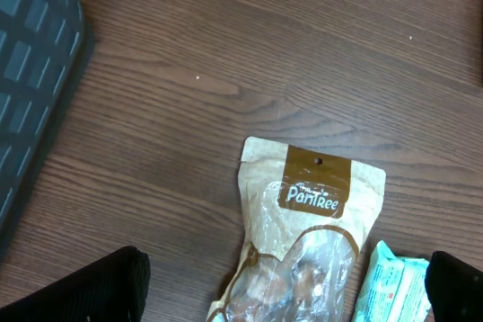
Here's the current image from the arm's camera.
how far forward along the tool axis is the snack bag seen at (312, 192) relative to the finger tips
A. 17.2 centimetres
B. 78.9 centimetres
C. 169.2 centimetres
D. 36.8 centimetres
A

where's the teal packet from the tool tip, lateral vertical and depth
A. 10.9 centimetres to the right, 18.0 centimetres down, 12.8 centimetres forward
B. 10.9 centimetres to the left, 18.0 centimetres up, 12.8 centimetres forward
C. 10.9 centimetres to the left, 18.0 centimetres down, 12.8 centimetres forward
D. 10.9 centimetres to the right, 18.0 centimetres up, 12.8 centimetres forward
A

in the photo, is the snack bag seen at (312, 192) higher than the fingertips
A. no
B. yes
B

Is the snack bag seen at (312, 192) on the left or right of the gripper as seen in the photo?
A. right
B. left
A

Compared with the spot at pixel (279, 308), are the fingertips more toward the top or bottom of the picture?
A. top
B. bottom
A

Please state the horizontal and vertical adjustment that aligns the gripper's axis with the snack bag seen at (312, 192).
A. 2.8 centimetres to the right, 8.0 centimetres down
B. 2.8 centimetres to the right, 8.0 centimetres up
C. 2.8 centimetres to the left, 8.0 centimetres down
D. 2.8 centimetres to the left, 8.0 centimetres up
A

